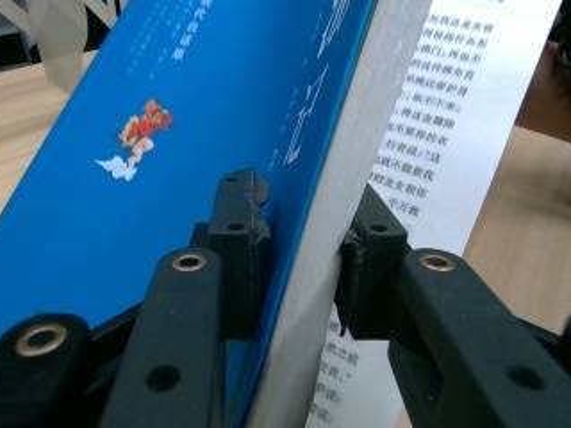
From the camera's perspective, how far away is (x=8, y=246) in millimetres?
149

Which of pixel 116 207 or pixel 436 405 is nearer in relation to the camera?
pixel 436 405

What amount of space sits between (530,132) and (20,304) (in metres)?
0.509

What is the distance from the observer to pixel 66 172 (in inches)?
6.23

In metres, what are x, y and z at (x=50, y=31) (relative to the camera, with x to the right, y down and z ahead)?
(-0.205, -0.160, 0.326)

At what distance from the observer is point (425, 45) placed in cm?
17.1

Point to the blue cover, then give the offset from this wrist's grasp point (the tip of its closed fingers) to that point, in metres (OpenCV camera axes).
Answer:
(182, 152), offset (-0.045, -0.026, 0.038)

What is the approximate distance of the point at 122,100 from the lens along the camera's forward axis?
16.9 cm

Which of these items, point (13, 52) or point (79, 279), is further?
point (13, 52)

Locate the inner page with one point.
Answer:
(459, 107)

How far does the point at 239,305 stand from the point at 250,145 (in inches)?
2.96

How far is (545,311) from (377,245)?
0.226 m

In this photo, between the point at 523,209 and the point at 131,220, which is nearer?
the point at 131,220

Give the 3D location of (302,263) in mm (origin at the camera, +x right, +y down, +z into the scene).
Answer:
(3, 10, 81)

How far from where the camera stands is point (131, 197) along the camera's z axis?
146mm

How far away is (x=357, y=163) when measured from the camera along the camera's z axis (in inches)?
3.40

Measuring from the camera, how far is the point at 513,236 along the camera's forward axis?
301 millimetres

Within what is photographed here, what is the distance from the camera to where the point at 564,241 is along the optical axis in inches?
11.96

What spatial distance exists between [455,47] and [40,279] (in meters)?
0.195
